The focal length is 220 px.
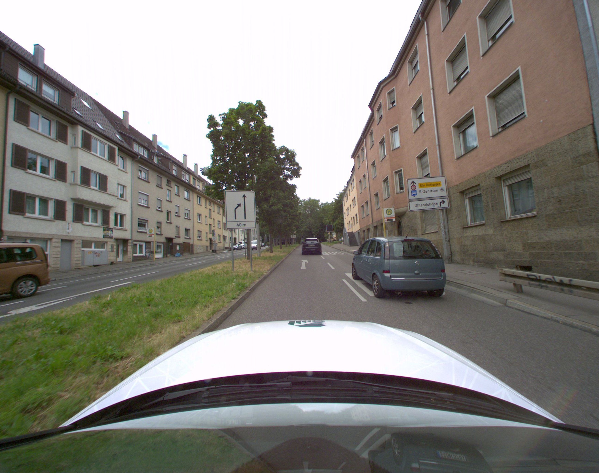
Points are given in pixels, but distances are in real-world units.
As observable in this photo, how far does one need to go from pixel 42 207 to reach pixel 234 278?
18.7 meters

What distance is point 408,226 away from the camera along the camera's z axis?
14.8 meters

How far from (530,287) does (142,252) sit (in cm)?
3049

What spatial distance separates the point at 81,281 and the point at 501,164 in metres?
18.3

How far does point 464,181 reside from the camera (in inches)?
375

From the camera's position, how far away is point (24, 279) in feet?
23.6

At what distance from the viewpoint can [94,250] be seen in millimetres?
19400

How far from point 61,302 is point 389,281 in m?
8.45

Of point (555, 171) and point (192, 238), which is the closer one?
point (555, 171)

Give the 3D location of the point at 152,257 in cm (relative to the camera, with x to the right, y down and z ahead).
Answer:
(-1546, 225, 2289)

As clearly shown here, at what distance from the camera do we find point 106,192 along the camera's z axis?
1996 cm

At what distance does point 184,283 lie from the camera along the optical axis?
6.86 meters

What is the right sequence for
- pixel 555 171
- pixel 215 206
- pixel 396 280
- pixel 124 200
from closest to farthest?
1. pixel 396 280
2. pixel 555 171
3. pixel 124 200
4. pixel 215 206

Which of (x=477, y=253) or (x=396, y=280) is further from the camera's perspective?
(x=477, y=253)

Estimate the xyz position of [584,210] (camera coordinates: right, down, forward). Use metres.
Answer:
(6.82, -0.58, 5.45)

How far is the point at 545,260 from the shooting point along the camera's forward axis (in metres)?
6.43

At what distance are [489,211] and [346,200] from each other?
36.3m

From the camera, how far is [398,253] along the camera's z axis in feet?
16.5

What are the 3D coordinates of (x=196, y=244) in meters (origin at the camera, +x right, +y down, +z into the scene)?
(-17.72, 1.51, 36.94)

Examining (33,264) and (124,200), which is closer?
(33,264)

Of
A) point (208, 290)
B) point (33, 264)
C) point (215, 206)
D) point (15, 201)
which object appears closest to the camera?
point (208, 290)

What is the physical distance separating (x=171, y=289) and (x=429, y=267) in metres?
6.54

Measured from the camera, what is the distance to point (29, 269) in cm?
736
